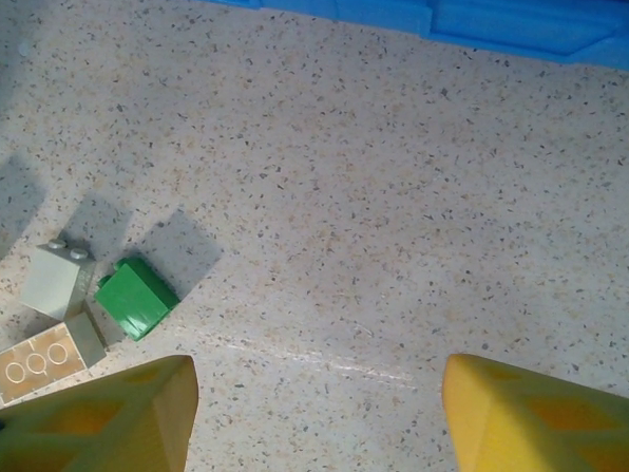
In a horizontally flipped copy of this photo, which side of the long cream brick seen at (37, 358) would the green brick seen at (134, 298) be on: left or right? left
If only the gripper can be moved, which way, left or right, should it go in the camera image to line up with the long cream brick seen at (37, 358)? left
If one arm comes in from the left edge of the photo and another from the right, which arm is nearer to the pale brick seen at (56, 280), right or left? left
If y counts upward from the bottom of the image, does min(y of the long cream brick seen at (37, 358), y of the pale brick seen at (56, 280)) equal the y of the long cream brick seen at (37, 358)? yes
